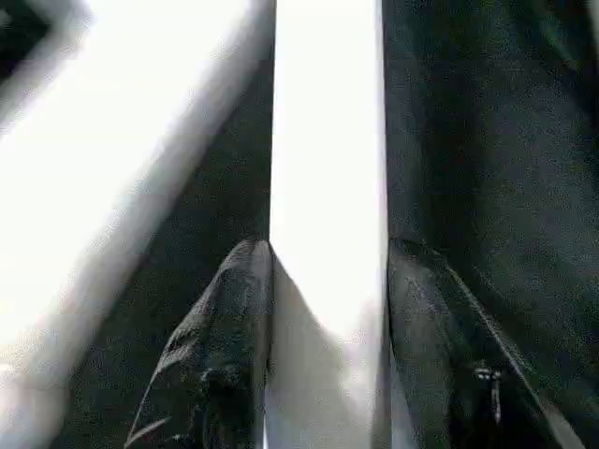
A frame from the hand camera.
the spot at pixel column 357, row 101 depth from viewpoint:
4.0 inches.
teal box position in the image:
Not in frame.
